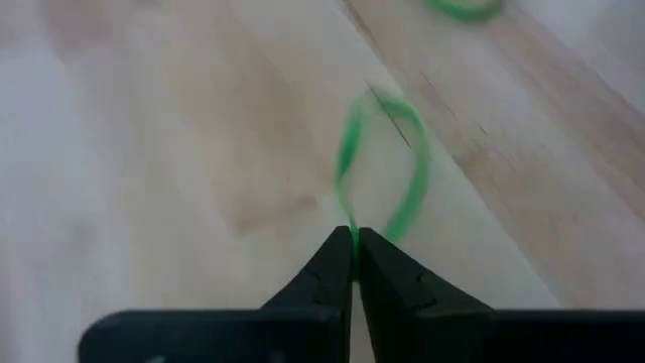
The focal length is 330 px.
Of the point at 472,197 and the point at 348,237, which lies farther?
the point at 472,197

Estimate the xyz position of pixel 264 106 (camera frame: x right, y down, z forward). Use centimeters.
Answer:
(-2.6, -3.4, 14.1)

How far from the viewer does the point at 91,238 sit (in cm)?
12.7

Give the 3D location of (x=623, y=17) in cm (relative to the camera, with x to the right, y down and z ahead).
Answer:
(13.4, -7.5, 14.6)

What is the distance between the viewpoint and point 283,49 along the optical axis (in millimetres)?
150

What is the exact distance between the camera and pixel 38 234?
129 mm

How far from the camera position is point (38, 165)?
138 millimetres

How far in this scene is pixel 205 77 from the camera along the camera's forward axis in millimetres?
148

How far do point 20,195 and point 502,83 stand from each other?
208 millimetres

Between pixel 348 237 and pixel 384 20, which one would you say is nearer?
pixel 348 237

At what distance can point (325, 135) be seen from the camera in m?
0.135

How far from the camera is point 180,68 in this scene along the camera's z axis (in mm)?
150

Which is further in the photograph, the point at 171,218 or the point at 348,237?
the point at 171,218

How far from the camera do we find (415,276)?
71 millimetres

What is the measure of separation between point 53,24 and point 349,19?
0.486 ft

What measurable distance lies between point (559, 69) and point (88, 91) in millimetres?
211

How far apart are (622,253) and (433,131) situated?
0.079 meters

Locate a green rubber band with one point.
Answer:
(383, 162)
